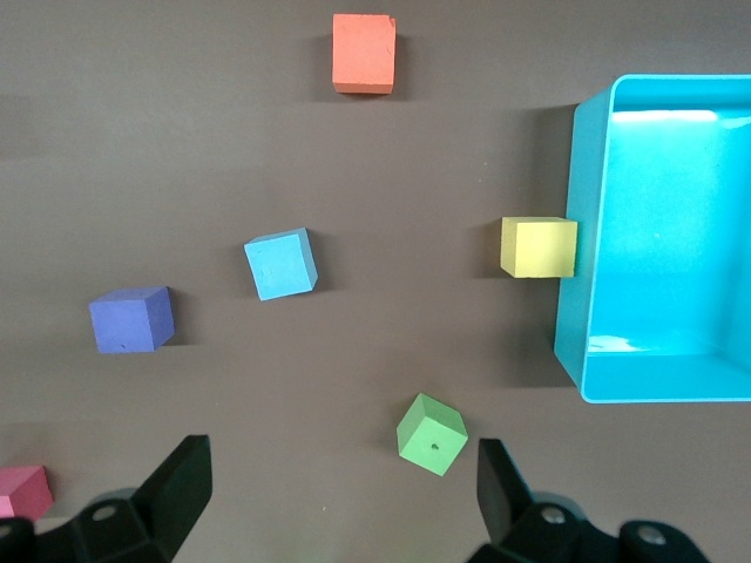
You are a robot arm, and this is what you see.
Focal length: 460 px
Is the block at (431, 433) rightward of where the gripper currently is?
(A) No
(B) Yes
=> (B) Yes
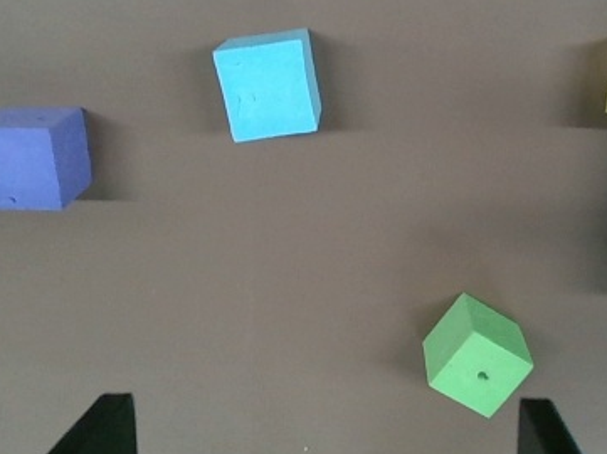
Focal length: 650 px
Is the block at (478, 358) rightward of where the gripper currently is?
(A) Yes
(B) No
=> (A) Yes
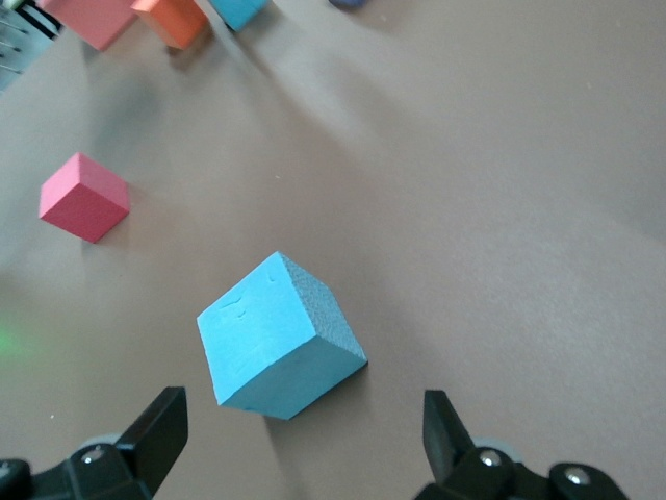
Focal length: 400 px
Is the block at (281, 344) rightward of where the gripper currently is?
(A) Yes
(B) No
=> (B) No
